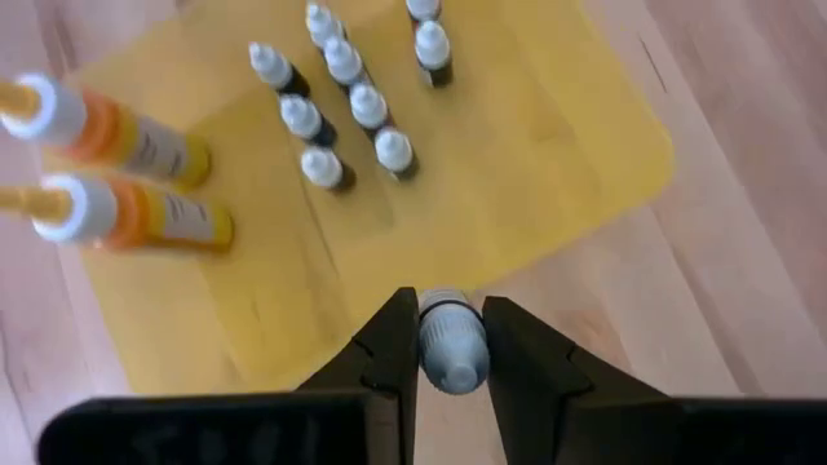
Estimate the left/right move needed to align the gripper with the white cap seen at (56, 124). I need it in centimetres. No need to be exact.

Roughly 16 cm to the left for the white cap seen at (56, 124).

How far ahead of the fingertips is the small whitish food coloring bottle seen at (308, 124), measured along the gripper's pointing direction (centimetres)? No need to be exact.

I'd say 13 cm.

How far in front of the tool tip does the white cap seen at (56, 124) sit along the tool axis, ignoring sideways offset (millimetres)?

81 mm in the pointing direction.

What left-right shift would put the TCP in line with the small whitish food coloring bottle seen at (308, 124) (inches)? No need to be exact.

Best guess: 3 in to the left.

